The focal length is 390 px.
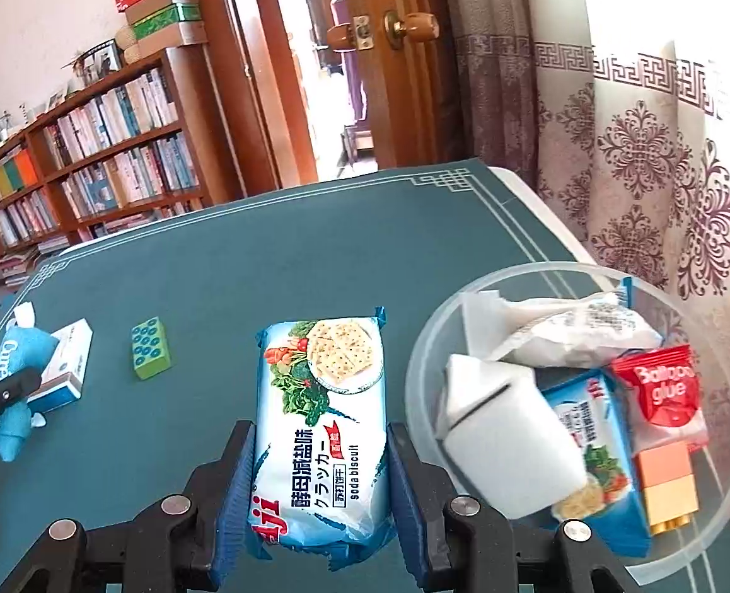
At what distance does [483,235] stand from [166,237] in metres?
0.410

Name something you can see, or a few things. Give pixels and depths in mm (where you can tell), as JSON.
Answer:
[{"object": "medicine box", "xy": [69, 370], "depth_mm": 266}, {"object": "green block", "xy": [150, 348], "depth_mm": 285}, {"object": "pouch", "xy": [15, 357], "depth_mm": 189}, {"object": "soda biscuit pack", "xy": [324, 408], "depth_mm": 111}, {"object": "clear plastic bowl", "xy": [721, 508]}]

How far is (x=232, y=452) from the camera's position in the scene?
0.093 meters

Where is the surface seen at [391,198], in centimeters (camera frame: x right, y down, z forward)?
(3.5, -12.1, 46.9)

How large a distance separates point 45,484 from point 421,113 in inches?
30.78

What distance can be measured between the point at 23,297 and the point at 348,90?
2524mm

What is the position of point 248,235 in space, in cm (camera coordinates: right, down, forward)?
(-13.8, -7.5, 44.5)

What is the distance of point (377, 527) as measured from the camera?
9.3cm

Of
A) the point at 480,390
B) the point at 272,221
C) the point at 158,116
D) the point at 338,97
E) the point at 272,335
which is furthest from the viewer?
the point at 338,97

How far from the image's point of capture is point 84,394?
27.0cm

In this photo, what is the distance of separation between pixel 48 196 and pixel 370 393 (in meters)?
1.811

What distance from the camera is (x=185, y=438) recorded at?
0.749ft

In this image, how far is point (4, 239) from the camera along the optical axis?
57.12 inches

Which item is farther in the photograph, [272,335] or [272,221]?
[272,221]

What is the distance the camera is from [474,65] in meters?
0.719

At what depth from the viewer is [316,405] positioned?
0.111 m

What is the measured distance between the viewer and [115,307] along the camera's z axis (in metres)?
0.370

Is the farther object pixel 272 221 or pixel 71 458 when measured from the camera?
pixel 272 221
